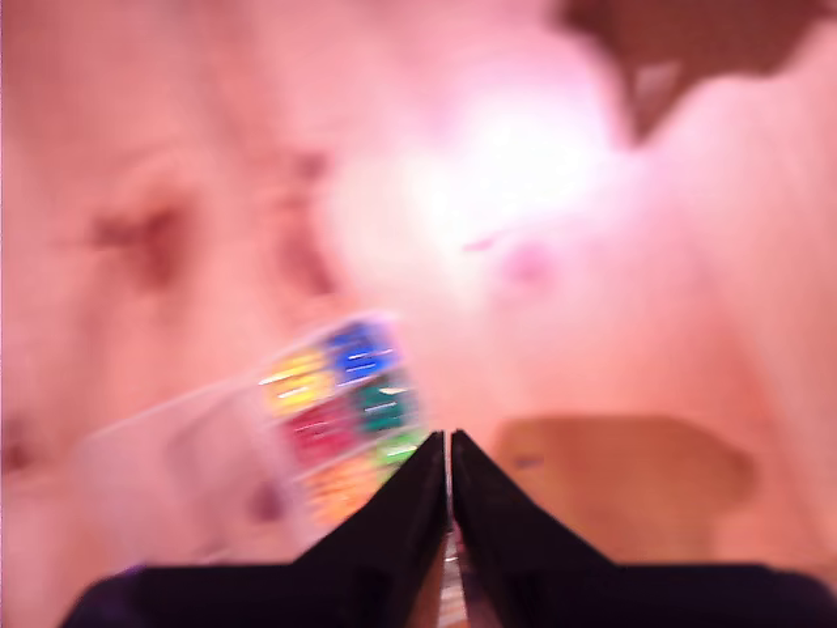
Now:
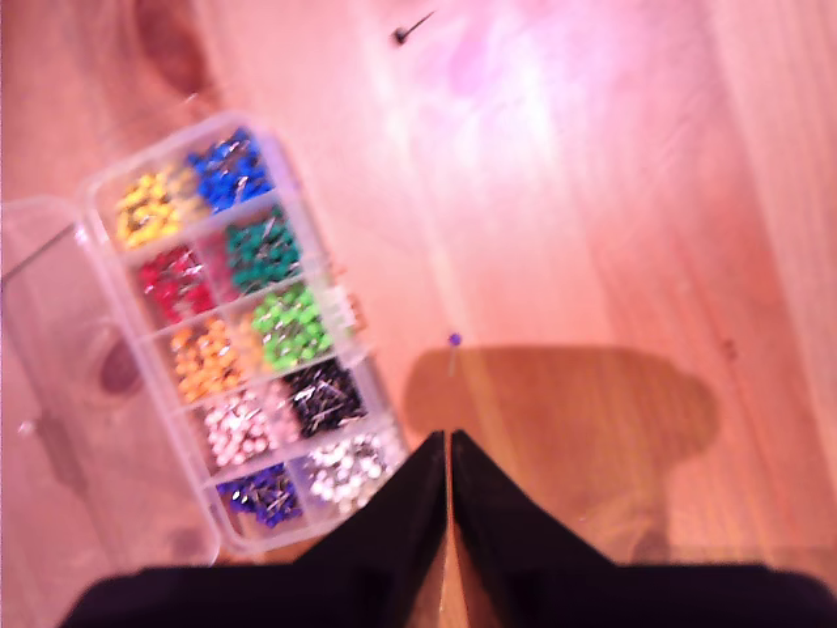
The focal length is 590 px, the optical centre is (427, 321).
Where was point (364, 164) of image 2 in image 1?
[448, 337]
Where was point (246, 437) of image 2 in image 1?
hidden
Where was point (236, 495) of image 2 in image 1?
hidden
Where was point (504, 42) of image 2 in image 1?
[543, 248]
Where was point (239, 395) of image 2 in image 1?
hidden
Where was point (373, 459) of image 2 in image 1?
hidden
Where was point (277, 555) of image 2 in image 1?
out of view
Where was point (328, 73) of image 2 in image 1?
[418, 277]
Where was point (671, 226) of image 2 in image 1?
[685, 369]
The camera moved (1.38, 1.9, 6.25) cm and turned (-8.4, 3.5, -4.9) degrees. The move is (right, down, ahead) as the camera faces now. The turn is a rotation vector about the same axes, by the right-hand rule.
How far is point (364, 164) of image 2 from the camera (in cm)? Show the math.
Same point in image 1: (448, 337)
Lens distortion: small
Without the rotation = (448, 337) rotated by (8.4, -3.5, 4.9) degrees = (414, 250)
Disparity in y = 250 − 164 = 86 px
Pixels from centre = 250 − 321 = -71 px
Depth = (focal length × move down − pixels from centre × move ahead) / disparity = (590 × 1.9 − (-71) × 6.25) / 86 = (1121 − (-443.75)) / 86 = 1564.75 / 86 = 18.2 cm
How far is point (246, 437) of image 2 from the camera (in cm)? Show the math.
Same point in image 1: hidden, so can't triangulate
Depth by eye ≈ 19.4 cm
